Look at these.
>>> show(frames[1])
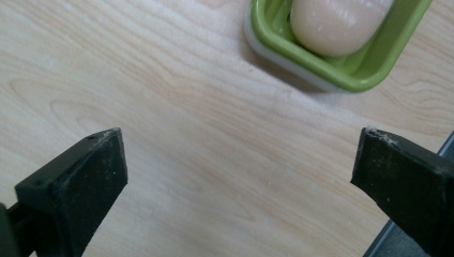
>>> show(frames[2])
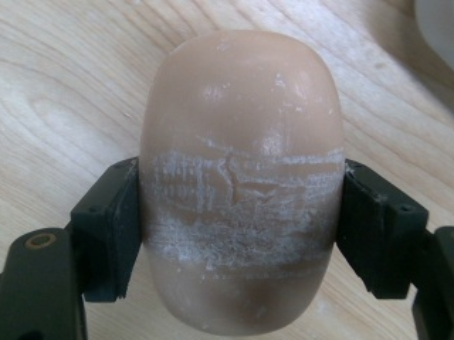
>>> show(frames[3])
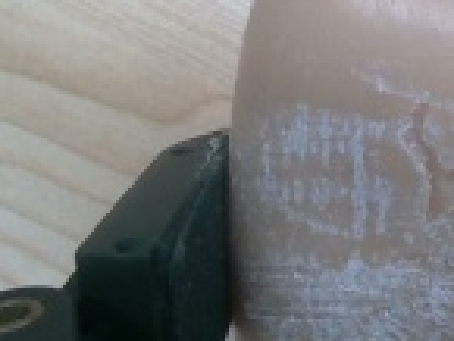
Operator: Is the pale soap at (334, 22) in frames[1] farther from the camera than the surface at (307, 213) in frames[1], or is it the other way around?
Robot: The surface at (307, 213) in frames[1]
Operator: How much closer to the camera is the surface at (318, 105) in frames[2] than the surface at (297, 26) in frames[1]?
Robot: 6.8 cm
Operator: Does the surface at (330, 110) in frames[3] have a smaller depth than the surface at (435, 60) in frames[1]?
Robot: Yep
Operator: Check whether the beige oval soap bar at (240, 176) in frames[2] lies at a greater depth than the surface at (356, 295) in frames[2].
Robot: Nope
